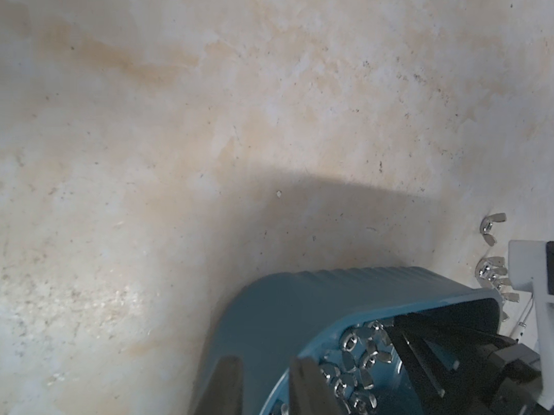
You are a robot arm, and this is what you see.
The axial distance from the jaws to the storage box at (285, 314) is 59 millimetres.
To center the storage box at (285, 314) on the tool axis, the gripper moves 16 millimetres to the right and 50 millimetres down.
